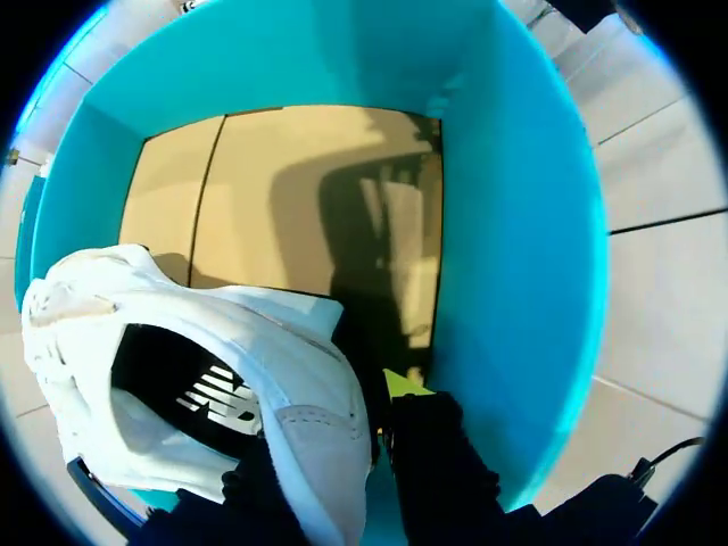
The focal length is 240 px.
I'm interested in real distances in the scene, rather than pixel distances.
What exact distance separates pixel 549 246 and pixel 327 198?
15.5cm

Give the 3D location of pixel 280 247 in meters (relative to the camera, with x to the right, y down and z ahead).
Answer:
(-0.062, -0.024, 0.176)

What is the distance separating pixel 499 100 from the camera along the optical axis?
8.0cm

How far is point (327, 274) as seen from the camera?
0.176m

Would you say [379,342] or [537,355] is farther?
[379,342]

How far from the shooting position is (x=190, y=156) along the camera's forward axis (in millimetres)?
177

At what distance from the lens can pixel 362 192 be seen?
0.177 metres

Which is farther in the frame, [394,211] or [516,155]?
[394,211]

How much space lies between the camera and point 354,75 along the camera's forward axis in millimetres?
138

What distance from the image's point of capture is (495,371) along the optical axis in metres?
0.086

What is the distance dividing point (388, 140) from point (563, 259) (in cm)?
17.1

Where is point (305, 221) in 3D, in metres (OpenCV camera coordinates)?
(-0.043, -0.044, 0.177)

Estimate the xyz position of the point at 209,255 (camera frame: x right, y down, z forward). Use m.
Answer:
(-0.130, -0.020, 0.176)

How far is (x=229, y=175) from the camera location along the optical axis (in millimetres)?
177

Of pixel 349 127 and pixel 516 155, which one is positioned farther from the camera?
pixel 349 127

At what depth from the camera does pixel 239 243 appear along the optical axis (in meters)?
0.176

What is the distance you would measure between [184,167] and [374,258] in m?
0.215

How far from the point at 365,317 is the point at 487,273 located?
3.79 inches

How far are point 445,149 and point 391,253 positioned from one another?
10.0 centimetres

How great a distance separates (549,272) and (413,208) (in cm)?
13.0

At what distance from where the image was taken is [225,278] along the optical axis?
0.176 metres
